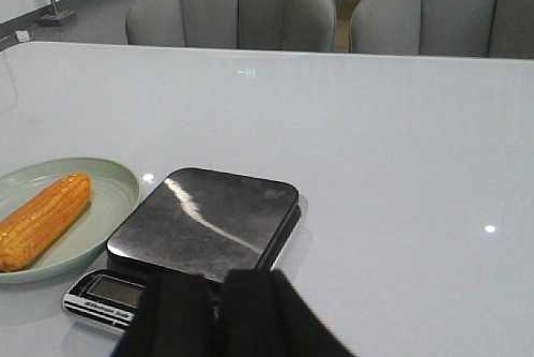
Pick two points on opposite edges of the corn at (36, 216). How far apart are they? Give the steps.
Real span ≈ 4.4 cm
Edges: (25, 204), (56, 238)
Span in the image = √((56 − 25)² + (238 − 204)²) = 46 px
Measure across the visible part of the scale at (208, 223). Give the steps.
Real span ≈ 20.6 cm
Edges: (76, 281), (295, 189)
Span in the image = √((295 − 76)² + (281 − 189)²) = 238 px
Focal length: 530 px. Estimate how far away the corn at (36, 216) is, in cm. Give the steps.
Distance from the camera = focal length × real span ÷ span in the image = 530 × 4.4 ÷ 46 = 50.7 cm
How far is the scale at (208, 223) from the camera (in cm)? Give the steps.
Distance from the camera = focal length × real span ÷ span in the image = 530 × 20.6 ÷ 238 = 45.9 cm
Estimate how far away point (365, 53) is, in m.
1.054
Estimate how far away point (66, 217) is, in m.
0.512
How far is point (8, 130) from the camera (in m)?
0.774
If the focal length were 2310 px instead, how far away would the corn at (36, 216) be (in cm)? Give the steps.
Distance from the camera = focal length × real span ÷ span in the image = 2310 × 4.4 ÷ 46 = 221.0 cm
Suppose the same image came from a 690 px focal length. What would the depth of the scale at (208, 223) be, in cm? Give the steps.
Distance from the camera = focal length × real span ÷ span in the image = 690 × 20.6 ÷ 238 = 59.7 cm
